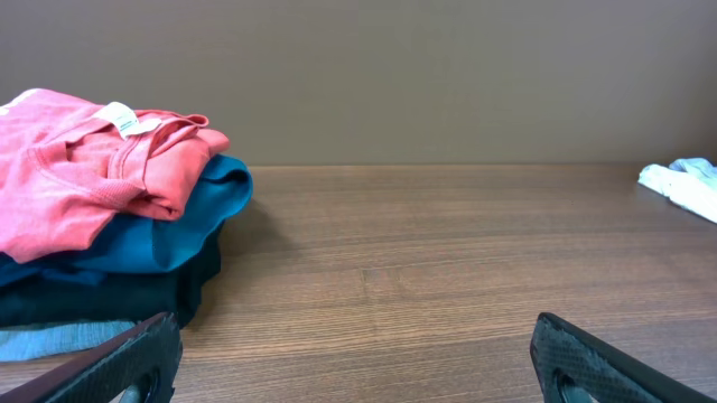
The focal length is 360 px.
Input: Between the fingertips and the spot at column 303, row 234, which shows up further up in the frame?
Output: the spot at column 303, row 234
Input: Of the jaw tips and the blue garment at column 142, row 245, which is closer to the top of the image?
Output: the blue garment at column 142, row 245
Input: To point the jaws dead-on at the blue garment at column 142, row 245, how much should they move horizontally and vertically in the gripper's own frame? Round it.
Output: left by 0.16 m; down by 0.07 m
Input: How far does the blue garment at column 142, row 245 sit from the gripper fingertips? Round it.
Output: approx. 0.23 m
